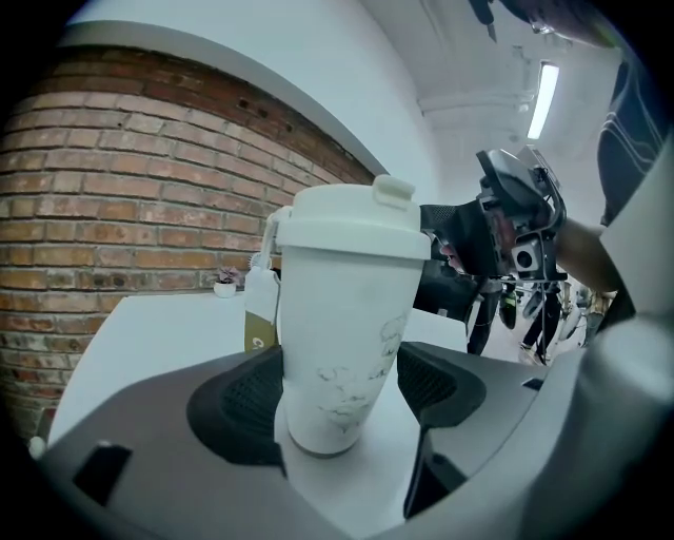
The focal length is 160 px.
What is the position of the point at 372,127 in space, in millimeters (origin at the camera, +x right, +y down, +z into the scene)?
(173, -708, 625)

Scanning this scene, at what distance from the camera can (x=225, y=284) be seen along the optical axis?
0.376 metres

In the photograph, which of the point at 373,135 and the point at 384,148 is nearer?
the point at 373,135

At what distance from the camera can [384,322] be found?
61 millimetres

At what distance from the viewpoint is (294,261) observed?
0.061 meters

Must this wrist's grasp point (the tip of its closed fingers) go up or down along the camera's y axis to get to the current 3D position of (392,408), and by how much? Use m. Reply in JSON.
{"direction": "down", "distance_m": 0.107}

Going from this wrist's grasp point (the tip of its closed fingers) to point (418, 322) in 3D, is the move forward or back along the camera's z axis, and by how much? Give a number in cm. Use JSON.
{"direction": "forward", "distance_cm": 30.2}

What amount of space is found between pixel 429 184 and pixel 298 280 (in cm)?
217.7

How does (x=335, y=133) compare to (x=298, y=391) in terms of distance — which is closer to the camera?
(x=298, y=391)

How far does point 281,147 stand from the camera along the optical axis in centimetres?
47.3

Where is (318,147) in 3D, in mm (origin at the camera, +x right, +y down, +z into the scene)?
(-82, -531, 588)

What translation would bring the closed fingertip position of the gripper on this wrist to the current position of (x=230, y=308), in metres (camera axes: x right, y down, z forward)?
(-0.265, 0.040, 0.223)

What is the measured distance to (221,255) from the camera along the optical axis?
40.9 cm

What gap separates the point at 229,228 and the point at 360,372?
20.07 inches

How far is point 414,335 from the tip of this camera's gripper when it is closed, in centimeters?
29.3

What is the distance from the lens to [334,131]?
53.4 cm

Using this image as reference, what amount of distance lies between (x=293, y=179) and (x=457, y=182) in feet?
10.029

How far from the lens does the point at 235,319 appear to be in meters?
0.294

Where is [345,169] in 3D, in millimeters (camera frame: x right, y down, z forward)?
(44, -516, 739)

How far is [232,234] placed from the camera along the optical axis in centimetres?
42.2

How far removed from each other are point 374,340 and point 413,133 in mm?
1740

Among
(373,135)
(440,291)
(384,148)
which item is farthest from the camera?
(440,291)

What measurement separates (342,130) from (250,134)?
357 mm

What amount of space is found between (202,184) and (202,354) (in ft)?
1.403

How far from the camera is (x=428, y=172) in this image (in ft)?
5.071

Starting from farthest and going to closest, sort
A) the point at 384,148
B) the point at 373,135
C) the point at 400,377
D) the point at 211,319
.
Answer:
the point at 384,148 → the point at 373,135 → the point at 211,319 → the point at 400,377
